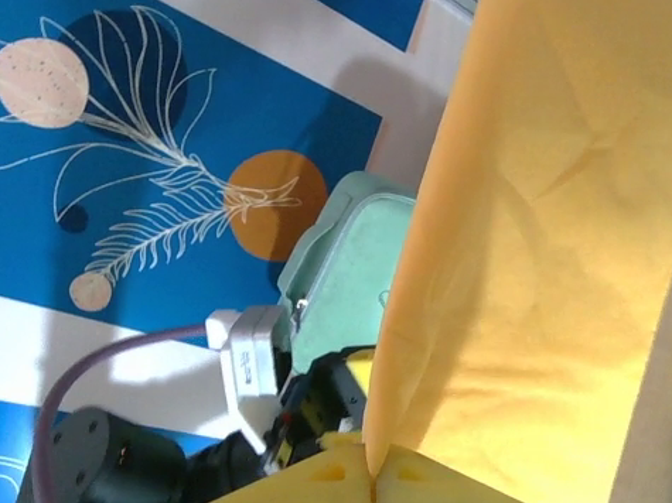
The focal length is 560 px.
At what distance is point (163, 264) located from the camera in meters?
0.747

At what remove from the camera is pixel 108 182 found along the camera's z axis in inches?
28.03

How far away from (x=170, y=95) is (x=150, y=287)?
25.1 centimetres

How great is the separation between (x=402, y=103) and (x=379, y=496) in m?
0.861

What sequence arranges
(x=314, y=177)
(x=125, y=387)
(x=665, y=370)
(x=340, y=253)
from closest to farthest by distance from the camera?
(x=665, y=370)
(x=340, y=253)
(x=125, y=387)
(x=314, y=177)

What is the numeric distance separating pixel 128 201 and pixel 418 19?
0.522m

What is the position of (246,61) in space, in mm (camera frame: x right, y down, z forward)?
(-120, -258, 773)

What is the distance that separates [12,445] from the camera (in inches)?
27.11

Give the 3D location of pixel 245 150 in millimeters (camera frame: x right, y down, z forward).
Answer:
(-124, -139, 783)

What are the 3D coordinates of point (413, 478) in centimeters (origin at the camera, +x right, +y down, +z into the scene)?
(1.1, 3.3, 7.9)

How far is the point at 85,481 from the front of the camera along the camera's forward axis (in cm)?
28.5

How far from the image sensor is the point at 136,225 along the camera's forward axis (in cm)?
73.0

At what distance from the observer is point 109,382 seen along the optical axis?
71.7 centimetres

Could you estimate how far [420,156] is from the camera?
2.975 feet

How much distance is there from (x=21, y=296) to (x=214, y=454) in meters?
0.460

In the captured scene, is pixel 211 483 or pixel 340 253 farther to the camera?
pixel 340 253

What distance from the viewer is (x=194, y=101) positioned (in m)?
0.748

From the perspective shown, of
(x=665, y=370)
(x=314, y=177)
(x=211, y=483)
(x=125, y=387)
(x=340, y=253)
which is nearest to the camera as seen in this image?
(x=665, y=370)

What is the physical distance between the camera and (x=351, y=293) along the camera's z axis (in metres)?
0.653

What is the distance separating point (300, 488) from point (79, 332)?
28.15 inches

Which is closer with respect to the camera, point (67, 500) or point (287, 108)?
point (67, 500)

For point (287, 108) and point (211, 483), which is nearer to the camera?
point (211, 483)
